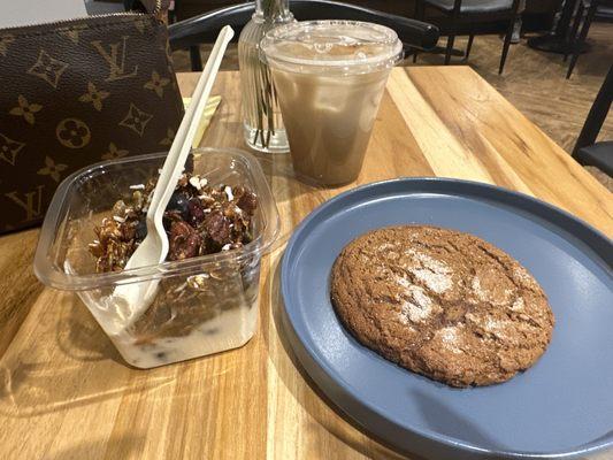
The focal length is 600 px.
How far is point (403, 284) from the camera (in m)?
0.321
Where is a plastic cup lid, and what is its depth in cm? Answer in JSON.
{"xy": [332, 45], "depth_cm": 37.6}
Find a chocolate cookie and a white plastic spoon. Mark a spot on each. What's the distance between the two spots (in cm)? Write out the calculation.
Chocolate cookie: pixel (442, 304), depth ≈ 31.0 cm
White plastic spoon: pixel (166, 189), depth ≈ 28.4 cm
Offset in the image plane ≈ 14.9 cm
Depth offset = 31.0 − 28.4 = 2.6 cm
Total distance = √(offset in the image plane² + depth offset²) = √(14.9² + 2.6²) = 15.1 cm
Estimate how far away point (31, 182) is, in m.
0.350
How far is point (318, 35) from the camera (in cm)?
39.2
